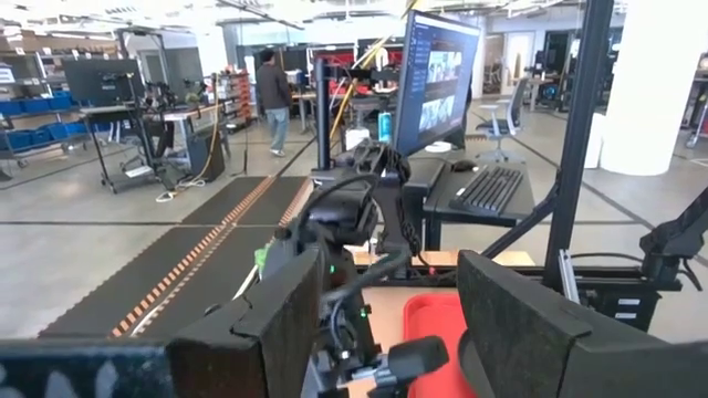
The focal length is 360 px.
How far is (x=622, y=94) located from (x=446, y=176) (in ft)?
12.249

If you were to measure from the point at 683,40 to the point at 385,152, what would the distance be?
184.12 inches

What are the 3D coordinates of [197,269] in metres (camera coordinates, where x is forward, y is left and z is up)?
(2.723, 1.219, -0.496)

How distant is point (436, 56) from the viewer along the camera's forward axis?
1.177 meters

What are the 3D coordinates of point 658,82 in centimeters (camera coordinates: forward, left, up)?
(373.6, -316.6, 128.1)

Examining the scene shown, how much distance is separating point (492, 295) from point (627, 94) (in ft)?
16.362

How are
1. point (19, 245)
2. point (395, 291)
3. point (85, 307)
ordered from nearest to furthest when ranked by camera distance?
point (395, 291), point (85, 307), point (19, 245)

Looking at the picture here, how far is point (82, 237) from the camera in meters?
3.323

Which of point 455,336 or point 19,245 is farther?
point 19,245

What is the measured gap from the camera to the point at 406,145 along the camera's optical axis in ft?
3.962

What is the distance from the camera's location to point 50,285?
2598 mm

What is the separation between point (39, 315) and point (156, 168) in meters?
2.757

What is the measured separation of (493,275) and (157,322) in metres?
2.542

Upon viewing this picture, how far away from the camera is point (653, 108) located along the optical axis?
3.863 meters

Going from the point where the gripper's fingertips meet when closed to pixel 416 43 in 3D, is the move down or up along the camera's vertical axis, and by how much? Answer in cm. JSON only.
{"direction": "up", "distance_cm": 47.4}

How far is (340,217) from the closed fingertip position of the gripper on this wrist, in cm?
24.2

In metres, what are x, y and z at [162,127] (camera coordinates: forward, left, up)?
(4.691, 2.570, 1.005)

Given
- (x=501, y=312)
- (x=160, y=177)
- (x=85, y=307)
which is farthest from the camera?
(x=160, y=177)

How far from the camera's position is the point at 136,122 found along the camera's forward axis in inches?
174.34

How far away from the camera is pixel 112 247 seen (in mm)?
3112

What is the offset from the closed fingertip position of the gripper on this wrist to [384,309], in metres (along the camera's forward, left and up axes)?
(0.706, -0.051, -0.219)

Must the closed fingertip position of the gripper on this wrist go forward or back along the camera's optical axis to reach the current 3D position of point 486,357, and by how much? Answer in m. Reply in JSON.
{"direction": "back", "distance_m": 0.024}

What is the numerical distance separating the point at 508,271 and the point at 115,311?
9.248ft

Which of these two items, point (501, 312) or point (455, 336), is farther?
point (455, 336)

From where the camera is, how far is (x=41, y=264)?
2.890 m

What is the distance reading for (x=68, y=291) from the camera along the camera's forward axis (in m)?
2.527

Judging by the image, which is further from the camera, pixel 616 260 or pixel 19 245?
pixel 19 245
